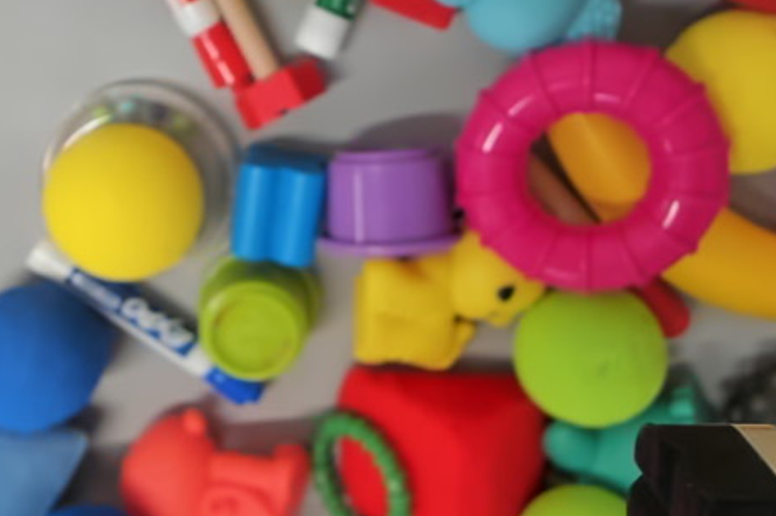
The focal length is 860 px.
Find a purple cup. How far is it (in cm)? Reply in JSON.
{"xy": [389, 196], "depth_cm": 32.9}
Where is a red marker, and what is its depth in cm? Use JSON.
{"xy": [194, 0], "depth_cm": 33.9}
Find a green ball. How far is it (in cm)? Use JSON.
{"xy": [590, 355], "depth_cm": 33.9}
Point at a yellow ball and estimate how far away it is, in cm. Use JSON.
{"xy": [763, 72], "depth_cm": 30.6}
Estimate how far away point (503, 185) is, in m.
0.322
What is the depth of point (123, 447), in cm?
42.1
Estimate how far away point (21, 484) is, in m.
0.382
